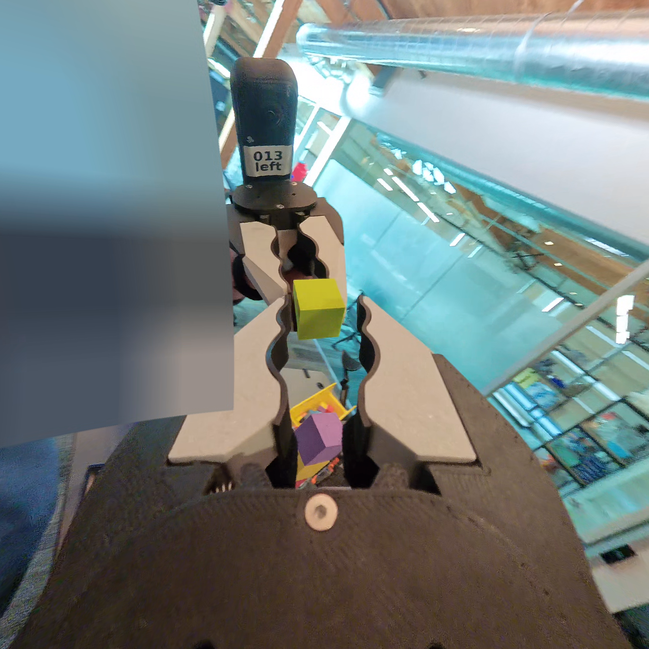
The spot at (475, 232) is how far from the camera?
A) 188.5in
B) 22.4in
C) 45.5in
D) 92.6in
D)
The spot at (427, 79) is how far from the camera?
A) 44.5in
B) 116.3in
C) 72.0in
B)
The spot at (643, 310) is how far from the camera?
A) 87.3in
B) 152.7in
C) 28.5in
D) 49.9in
B)
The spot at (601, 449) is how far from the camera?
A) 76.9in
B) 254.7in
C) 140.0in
C)
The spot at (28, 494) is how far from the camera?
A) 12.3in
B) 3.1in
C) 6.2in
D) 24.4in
A)
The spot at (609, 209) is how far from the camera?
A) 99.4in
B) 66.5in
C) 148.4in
B)
